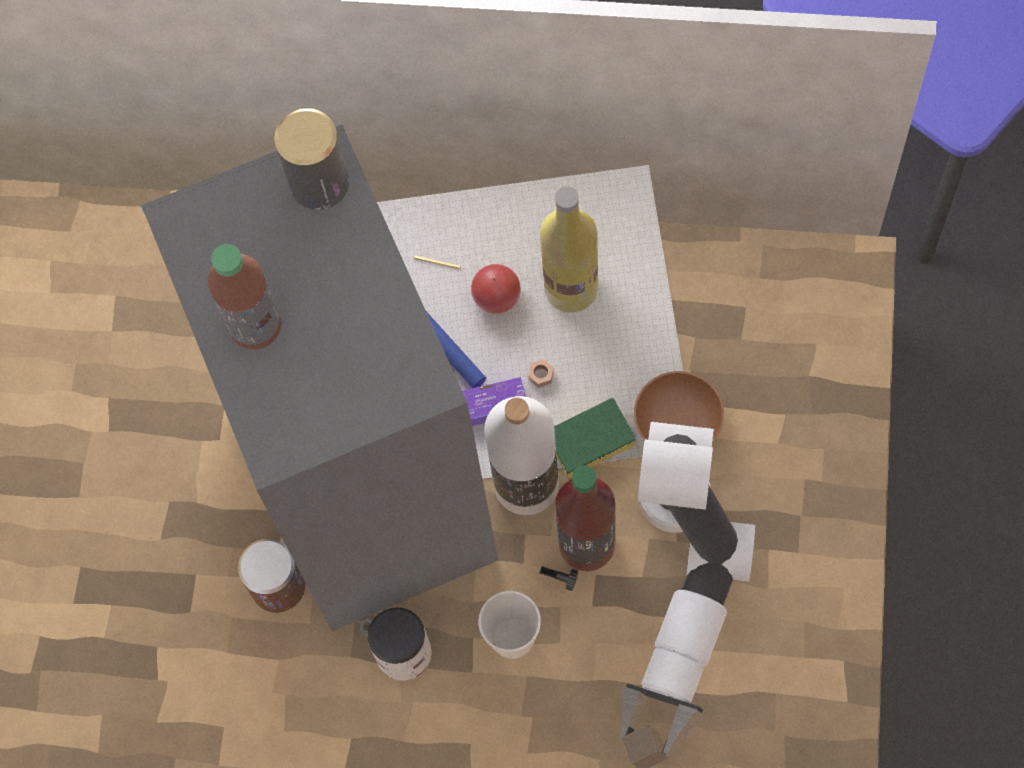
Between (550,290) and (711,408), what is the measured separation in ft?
0.899

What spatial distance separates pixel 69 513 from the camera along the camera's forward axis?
293.9cm

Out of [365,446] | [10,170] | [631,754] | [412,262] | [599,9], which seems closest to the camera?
[365,446]

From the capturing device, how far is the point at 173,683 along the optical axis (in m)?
2.852

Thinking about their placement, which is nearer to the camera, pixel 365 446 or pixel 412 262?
pixel 365 446

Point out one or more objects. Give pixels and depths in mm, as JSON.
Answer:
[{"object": "bowl", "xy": [679, 403], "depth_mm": 2947}, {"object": "bolt", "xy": [561, 576], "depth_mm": 2857}]

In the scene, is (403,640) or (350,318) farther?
(403,640)

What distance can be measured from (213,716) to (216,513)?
27.9 cm

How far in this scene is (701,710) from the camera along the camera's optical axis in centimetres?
266.6

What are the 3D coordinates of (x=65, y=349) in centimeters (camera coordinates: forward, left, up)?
(302.2, 62.8, 4.9)

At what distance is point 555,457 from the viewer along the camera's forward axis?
278.2cm

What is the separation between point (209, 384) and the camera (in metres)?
2.994

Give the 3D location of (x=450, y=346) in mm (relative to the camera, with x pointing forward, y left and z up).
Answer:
(2968, 85, 52)

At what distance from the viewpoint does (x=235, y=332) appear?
227.7cm

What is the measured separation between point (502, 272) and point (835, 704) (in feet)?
2.415

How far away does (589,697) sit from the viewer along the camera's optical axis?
2.820m

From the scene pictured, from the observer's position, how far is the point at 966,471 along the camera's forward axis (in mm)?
3659

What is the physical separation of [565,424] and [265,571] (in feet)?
1.492
